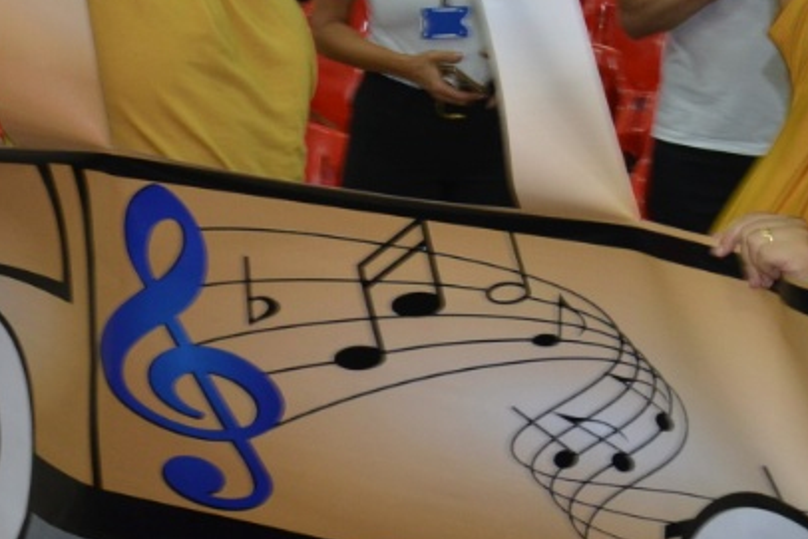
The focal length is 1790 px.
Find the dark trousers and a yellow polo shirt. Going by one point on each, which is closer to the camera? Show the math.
Dark trousers: at (424, 148), depth ≈ 315.7 cm
Yellow polo shirt: at (168, 34), depth ≈ 232.7 cm
Compare the depths: 232.7 < 315.7
Closer to the camera: yellow polo shirt
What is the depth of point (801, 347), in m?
1.980
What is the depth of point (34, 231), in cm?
233.9
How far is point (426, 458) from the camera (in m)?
2.174
